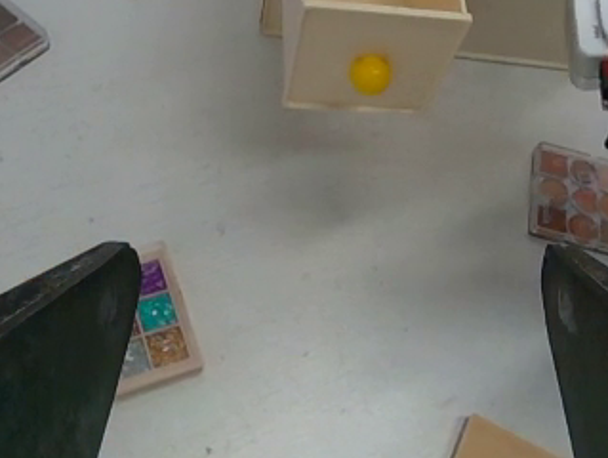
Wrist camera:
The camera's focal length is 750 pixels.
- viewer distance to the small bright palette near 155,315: 0.392m
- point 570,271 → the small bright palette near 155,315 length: 0.293m
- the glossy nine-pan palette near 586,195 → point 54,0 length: 0.360m
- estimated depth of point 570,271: 0.129m
